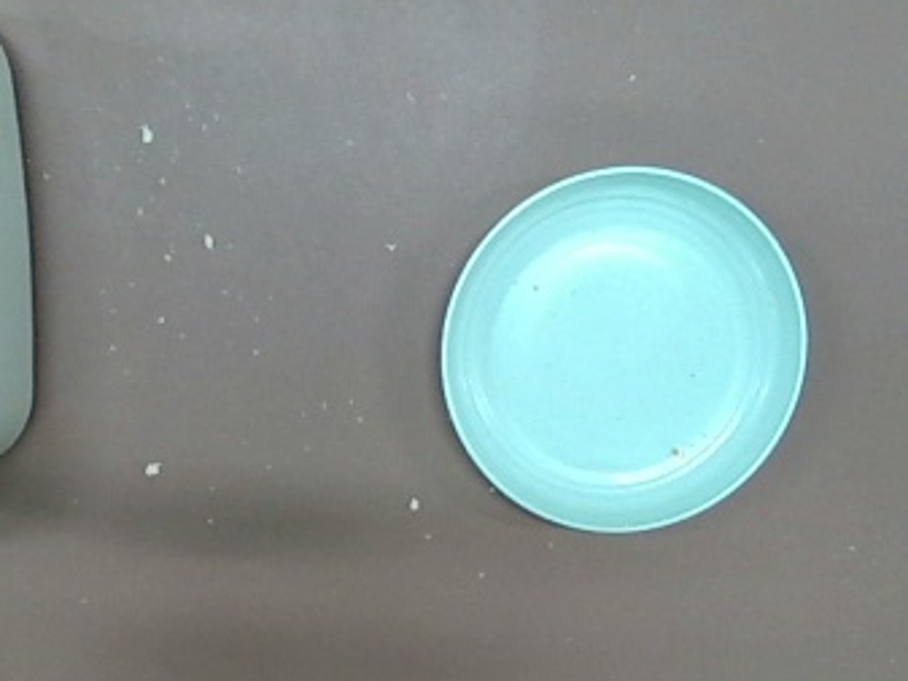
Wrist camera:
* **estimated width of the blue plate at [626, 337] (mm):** 197
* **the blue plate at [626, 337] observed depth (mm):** 577
